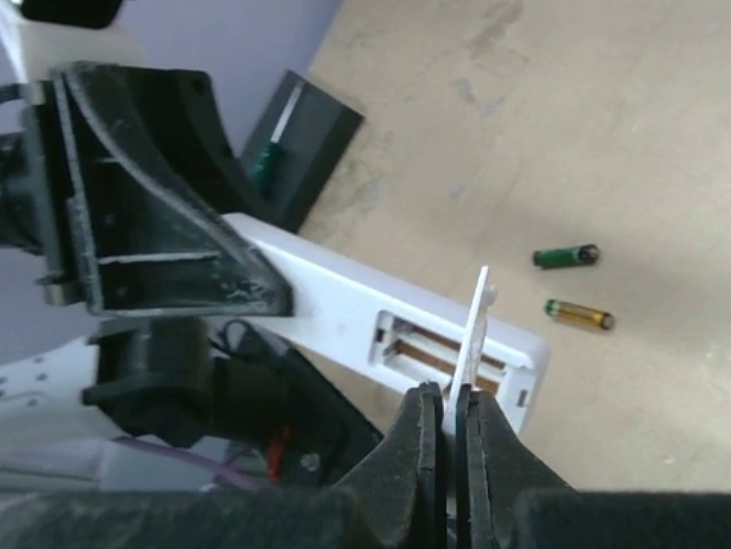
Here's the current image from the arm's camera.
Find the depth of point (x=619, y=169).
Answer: 0.384 m.
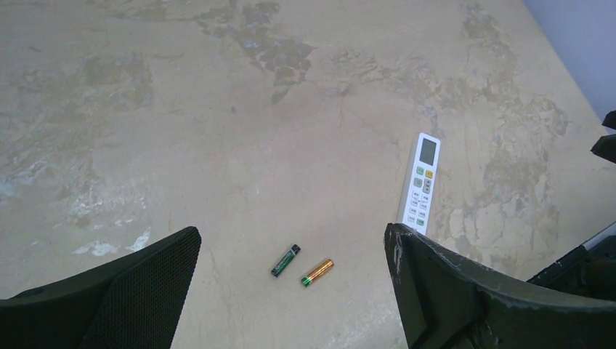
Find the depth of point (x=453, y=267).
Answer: 0.092 m.
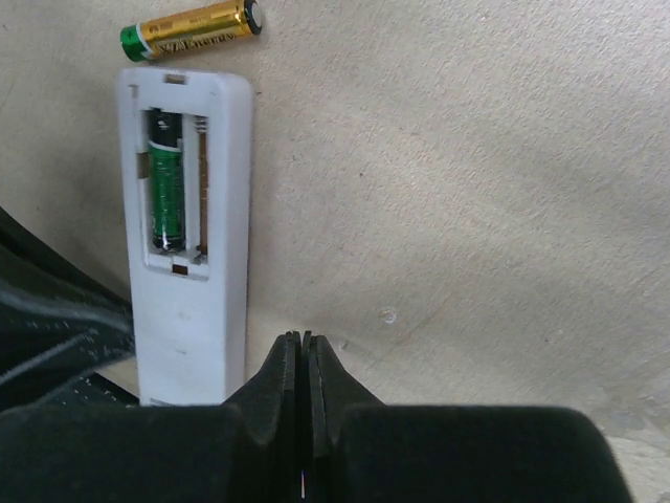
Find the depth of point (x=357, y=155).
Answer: 0.139 m.
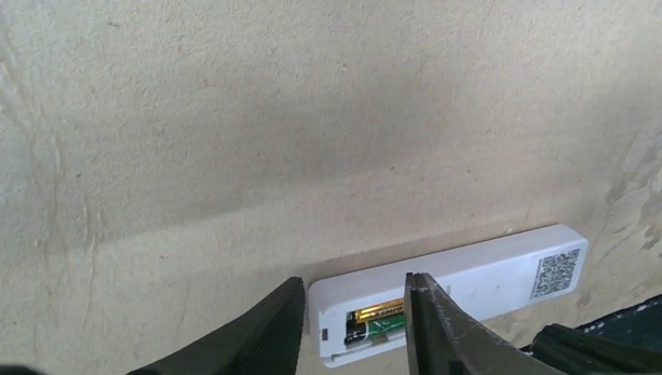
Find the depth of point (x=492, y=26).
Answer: 0.183 m.
